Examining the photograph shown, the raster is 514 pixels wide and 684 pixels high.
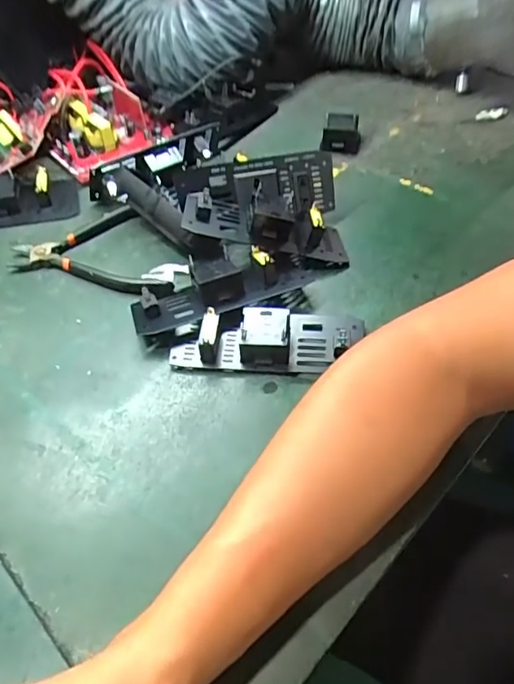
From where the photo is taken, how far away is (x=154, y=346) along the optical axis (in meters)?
0.413

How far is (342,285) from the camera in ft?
1.476

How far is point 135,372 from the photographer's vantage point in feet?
1.295

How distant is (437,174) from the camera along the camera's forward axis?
0.544 m

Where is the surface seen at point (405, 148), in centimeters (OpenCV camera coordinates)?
(16.3, -21.3, 59.2)

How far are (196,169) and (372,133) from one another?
236 mm

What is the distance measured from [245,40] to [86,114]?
0.609ft

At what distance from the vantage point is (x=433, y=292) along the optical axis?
0.440 meters

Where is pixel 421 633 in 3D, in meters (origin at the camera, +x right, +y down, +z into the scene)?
(0.126, 0.222, 0.412)

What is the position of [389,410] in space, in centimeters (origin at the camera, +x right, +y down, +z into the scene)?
(6.7, 3.5, 27.4)

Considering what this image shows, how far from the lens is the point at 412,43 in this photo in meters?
0.652

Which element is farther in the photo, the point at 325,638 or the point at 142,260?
the point at 142,260

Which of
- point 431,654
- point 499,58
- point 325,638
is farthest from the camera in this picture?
point 499,58

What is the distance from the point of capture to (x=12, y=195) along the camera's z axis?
0.499 m

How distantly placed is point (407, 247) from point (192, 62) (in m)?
0.312

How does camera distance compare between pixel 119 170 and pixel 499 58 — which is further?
pixel 499 58

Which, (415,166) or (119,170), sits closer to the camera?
(119,170)

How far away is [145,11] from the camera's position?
1.881ft

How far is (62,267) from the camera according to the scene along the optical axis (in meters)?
0.464

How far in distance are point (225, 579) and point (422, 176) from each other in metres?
0.448

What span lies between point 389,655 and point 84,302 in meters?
0.365

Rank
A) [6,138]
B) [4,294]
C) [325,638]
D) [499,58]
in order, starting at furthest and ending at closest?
[499,58], [6,138], [4,294], [325,638]

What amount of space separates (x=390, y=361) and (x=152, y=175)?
0.317 metres
